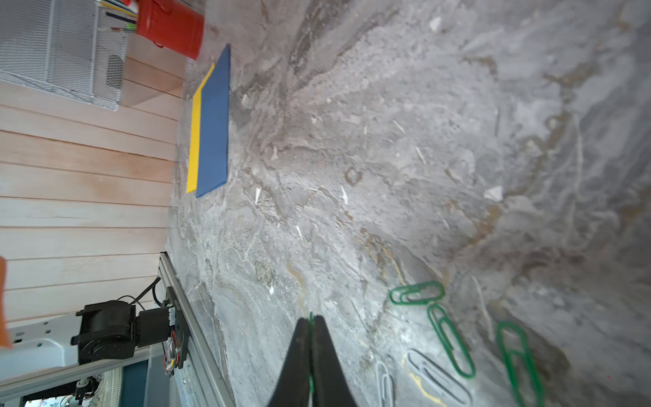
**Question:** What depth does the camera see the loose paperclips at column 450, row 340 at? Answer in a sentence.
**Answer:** That's 4.0 inches.

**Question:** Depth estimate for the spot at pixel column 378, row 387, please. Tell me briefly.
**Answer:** Approximately 5.0 inches.

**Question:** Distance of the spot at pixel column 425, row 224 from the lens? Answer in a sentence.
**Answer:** The camera is 4.5 inches from the spot at pixel column 425, row 224.

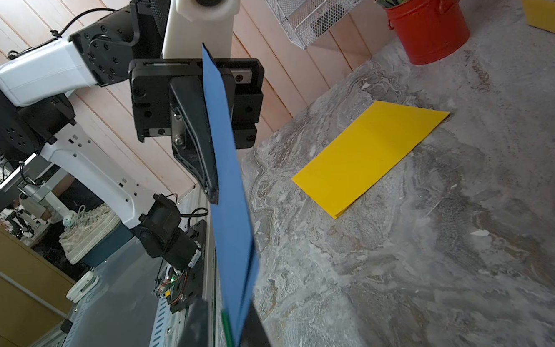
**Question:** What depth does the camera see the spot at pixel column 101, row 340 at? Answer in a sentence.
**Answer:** That's 22.7 inches.

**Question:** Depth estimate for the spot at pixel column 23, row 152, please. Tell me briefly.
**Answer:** Approximately 13.5 inches.

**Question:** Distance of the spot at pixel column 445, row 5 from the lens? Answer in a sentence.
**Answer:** The camera is 20.0 inches from the spot at pixel column 445, row 5.

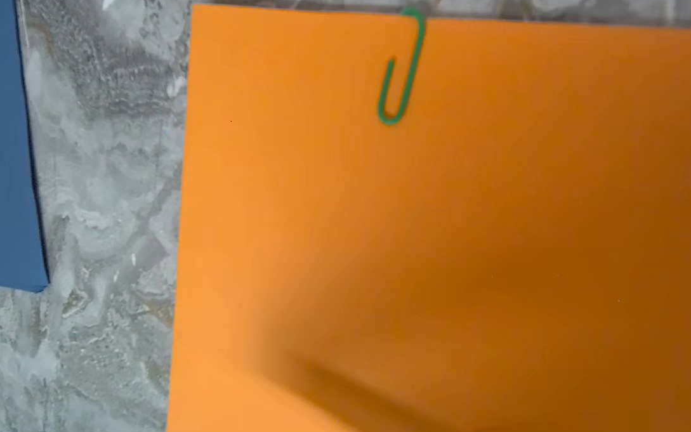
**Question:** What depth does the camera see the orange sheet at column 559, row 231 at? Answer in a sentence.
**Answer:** That's 3.3 inches.

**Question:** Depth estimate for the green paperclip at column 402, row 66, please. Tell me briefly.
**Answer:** Approximately 3.7 inches.

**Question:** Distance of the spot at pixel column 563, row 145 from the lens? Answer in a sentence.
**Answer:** The camera is 3.2 inches from the spot at pixel column 563, row 145.

